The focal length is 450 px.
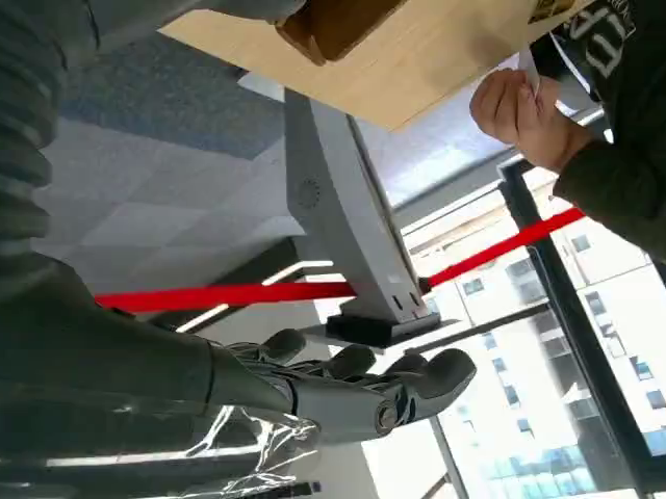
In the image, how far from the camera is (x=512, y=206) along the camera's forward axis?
10.340ft

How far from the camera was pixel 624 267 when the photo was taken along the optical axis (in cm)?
253.3

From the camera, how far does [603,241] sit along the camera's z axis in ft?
8.611

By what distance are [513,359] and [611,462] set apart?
0.784 m

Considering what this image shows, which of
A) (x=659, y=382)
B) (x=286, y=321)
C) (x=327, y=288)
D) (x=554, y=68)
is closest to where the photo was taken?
(x=554, y=68)

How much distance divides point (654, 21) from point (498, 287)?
2.569m

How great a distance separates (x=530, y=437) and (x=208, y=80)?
109.79 inches

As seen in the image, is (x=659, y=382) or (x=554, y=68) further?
(x=659, y=382)

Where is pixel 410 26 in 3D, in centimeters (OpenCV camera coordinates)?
(7.8, -22.4, 44.7)

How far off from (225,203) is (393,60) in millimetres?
2084

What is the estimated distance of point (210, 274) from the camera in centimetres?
357.2

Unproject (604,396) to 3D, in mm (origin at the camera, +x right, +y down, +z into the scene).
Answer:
(1517, 825, 2427)

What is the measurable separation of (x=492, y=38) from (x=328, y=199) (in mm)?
836

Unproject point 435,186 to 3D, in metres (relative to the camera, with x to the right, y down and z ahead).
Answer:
(0.780, -0.478, 3.394)

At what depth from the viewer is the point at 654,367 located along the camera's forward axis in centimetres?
239.1

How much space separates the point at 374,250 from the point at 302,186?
0.991ft

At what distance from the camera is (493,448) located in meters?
2.983

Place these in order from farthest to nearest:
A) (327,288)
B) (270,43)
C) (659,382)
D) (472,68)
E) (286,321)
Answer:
(286,321) → (659,382) → (327,288) → (472,68) → (270,43)

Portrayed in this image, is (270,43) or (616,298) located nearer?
(270,43)

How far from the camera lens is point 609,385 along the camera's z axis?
2442mm

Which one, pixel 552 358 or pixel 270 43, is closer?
pixel 270 43

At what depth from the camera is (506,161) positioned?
311.2 cm

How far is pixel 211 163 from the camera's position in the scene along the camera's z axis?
2.045 m
